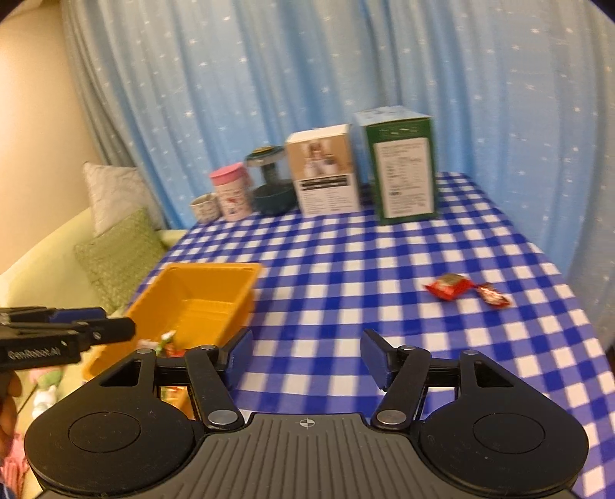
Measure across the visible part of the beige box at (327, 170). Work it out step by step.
Physical size ≈ 13.9 cm
Endpoints: (291, 175), (354, 167)
Apparent size = √((354 − 291)² + (175 − 167)²) = 64 px
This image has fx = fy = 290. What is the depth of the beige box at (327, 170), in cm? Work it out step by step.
Distance from the camera = focal length × physical size / apparent size = 290 × 13.9 / 64 = 63.0 cm
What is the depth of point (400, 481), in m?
0.04
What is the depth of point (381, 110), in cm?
59.3
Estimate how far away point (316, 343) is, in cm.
36.7
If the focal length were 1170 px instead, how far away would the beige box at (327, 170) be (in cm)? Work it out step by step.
Distance from the camera = focal length × physical size / apparent size = 1170 × 13.9 / 64 = 254.1 cm
